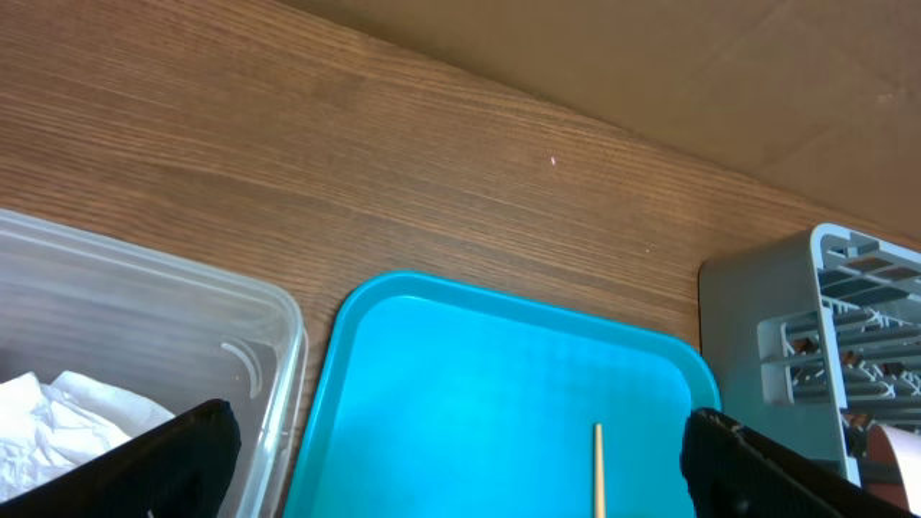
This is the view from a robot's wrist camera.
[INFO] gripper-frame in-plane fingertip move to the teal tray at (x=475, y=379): right: 1.0 cm; down: 14.9 cm
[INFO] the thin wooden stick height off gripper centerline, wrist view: down: 19.5 cm
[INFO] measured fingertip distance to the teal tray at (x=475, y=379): 24.2 cm
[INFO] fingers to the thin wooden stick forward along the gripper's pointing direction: 17.9 cm
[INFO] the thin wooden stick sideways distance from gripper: right: 10.2 cm
